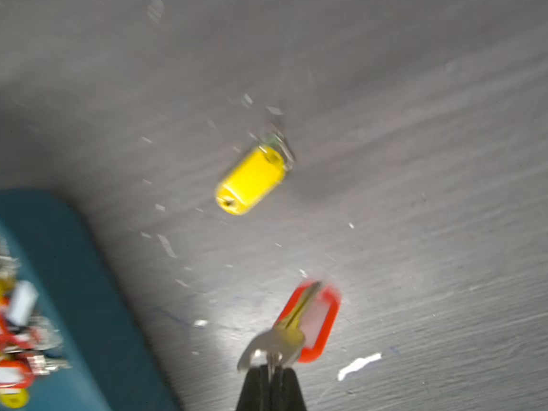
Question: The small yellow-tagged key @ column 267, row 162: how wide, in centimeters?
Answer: around 2.4 centimeters

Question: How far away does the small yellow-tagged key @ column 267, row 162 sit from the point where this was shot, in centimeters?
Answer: around 19.0 centimeters

